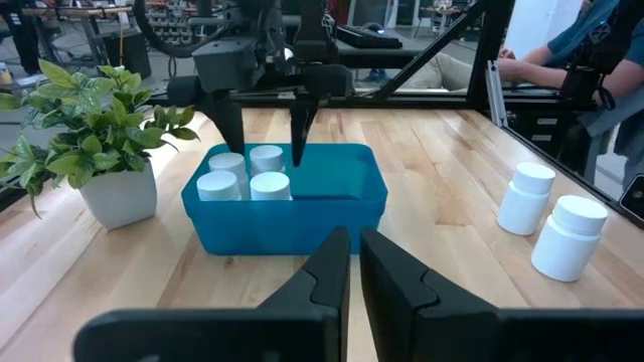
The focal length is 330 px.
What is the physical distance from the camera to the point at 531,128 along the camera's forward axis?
2.722 feet

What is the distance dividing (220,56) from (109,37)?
3862 mm

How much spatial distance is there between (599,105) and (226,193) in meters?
0.971

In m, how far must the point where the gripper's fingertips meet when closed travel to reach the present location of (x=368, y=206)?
0.183

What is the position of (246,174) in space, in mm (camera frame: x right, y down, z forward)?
(-84, -10, 347)

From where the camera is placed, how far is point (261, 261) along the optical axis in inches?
12.49

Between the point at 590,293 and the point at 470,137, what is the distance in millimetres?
386

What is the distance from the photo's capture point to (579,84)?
2.575 ft

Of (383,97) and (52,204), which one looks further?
(383,97)

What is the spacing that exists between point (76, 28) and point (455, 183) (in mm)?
4151

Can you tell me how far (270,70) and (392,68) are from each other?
0.949m

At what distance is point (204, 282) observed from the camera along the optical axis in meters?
0.292

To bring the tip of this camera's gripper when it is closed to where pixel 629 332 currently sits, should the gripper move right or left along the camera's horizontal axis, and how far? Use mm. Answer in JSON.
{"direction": "right", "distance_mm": 23}

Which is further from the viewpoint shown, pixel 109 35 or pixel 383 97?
pixel 109 35

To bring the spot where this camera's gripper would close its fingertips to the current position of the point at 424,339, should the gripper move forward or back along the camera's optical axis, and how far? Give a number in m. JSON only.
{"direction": "back", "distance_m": 0.056}

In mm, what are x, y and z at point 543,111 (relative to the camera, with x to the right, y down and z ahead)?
(549, -183, 808)

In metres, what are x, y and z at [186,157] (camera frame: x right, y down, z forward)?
(-0.219, -0.042, 0.515)

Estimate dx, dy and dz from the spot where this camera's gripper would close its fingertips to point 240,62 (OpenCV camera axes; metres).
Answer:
(-0.076, -0.114, 0.144)

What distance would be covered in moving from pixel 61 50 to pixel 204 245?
4.107 meters

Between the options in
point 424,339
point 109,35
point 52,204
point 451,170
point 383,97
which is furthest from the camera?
point 109,35

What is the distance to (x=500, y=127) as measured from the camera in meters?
0.692

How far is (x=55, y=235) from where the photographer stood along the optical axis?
13.51 inches

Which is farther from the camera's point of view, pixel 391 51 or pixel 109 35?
pixel 109 35

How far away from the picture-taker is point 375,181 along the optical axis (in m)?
0.345

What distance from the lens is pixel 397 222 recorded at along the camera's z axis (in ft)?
1.186

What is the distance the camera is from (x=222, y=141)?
0.577 meters

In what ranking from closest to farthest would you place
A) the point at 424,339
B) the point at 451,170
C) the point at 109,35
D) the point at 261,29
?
the point at 424,339 → the point at 261,29 → the point at 451,170 → the point at 109,35
